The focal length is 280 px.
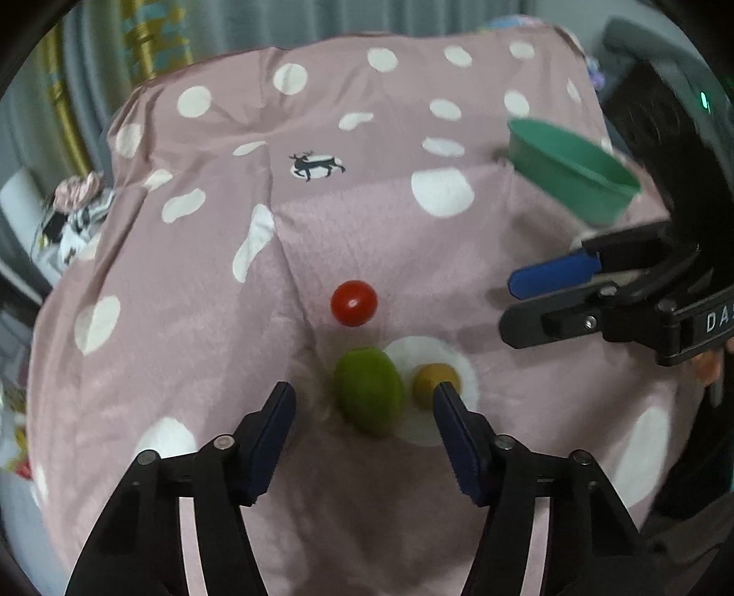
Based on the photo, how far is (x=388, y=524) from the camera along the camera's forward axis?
107 mm

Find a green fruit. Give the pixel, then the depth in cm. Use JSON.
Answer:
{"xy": [368, 397], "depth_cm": 12.7}

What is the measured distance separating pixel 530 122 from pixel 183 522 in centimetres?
56.1

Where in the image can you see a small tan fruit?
[431, 378]

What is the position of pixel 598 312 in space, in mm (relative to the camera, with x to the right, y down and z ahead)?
(82, 0, 74)

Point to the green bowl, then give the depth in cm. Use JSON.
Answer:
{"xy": [569, 172], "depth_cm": 20.5}

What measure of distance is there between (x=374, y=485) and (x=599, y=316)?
0.400 feet

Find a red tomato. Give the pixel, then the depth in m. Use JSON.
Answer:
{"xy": [353, 303], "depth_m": 0.170}

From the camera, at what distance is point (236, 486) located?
60 mm

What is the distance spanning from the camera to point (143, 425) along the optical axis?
137 mm

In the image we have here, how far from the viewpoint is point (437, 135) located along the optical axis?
1.288 feet

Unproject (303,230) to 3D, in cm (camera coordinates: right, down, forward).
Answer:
(-5.0, -6.8, 21.9)

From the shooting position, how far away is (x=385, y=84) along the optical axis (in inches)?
17.02

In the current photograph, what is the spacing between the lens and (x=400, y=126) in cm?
40.6

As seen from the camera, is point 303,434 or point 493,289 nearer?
point 303,434

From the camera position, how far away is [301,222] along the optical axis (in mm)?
222

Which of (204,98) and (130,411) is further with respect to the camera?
(204,98)

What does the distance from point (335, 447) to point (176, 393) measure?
118 mm

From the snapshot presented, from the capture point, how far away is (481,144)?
37.8 centimetres

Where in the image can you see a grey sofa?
(652, 51)

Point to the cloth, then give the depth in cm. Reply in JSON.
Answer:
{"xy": [321, 220], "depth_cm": 22.6}

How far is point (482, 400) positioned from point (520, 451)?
85 millimetres
